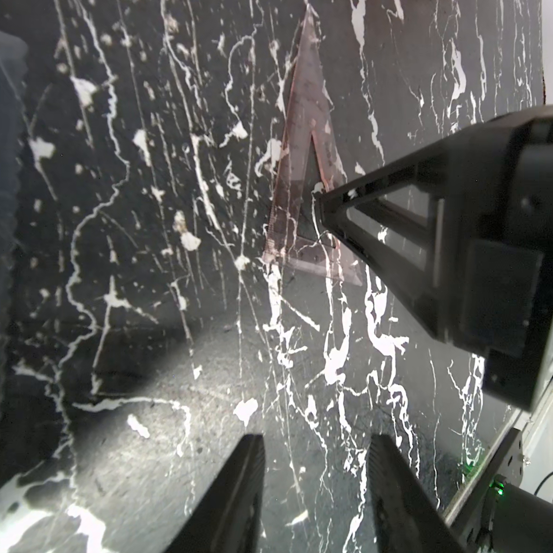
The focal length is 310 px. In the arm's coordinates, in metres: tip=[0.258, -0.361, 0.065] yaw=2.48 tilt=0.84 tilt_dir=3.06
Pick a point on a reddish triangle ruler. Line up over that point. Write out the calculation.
Reddish triangle ruler: pixel (322, 258)
Going straight down, the gripper lands at: (232, 394)
Error right in the image ≈ 0.052 m
Error up in the image ≈ 0.055 m
Image right, in the arm's axes = (cos(yaw), sin(yaw)) = (cos(2.48), sin(2.48)) = (-0.789, 0.614)
Image up, in the arm's axes = (-sin(yaw), cos(yaw)) = (-0.614, -0.789)
Move = error right * image right + error up * image up = 0.052 * (-0.789, 0.614) + 0.055 * (-0.614, -0.789) = (-0.075, -0.011) m
Goal = tip + move = (0.258, -0.361) + (-0.075, -0.011) = (0.183, -0.372) m
Length of the move = sqrt((-0.075)^2 + (-0.011)^2) = 0.076 m
Lined up before moving (within 0.02 m)? 0.076 >= 0.02, so no
